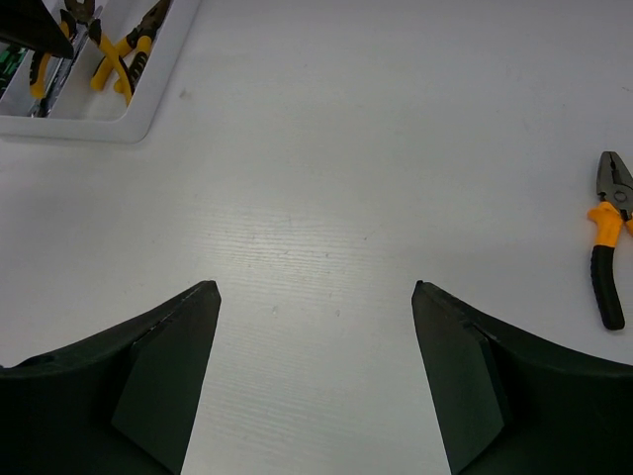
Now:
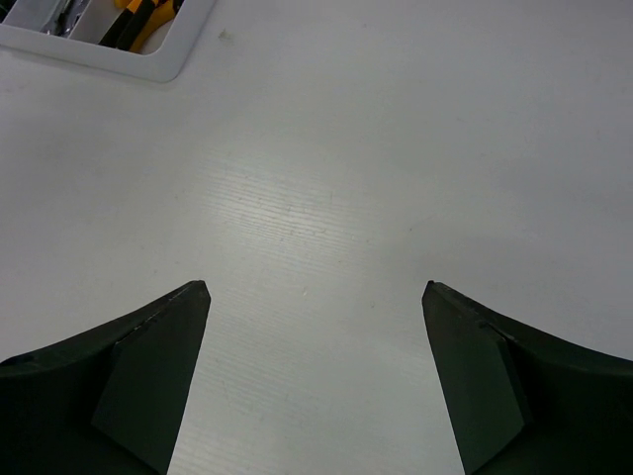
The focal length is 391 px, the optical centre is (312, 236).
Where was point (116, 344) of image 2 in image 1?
on the gripper
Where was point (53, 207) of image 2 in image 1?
[44, 267]
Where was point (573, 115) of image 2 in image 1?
[500, 113]
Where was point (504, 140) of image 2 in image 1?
[441, 145]
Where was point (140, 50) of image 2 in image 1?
[110, 118]
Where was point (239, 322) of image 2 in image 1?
[217, 347]
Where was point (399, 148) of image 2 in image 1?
[346, 168]
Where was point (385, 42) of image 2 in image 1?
[324, 77]
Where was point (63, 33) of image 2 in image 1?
[45, 114]
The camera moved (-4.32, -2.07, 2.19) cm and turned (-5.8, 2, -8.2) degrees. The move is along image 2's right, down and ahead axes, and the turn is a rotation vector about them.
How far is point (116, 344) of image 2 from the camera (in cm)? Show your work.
Same point in image 1: it moves with the camera, so can't triangulate
Estimated depth ≈ 8.5 cm
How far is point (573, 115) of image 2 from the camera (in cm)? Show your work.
Same point in image 1: (500, 113)
Lens distortion: small
Corrected for the turn = (500, 113) rotated by (5.8, -2, 8.2) degrees = (508, 99)
Parallax in x = 508 − 573 = -65 px
Pixels from centre = 508 − 312 = 196 px
Depth = (focal length × move right − pixels from centre × move ahead) / parallax = (391 × (-4.32) − 196 × 2.19) / (-65) = (-1689.12 − 429.24) / (-65) = -2118.36 / (-65) = 32.6 cm
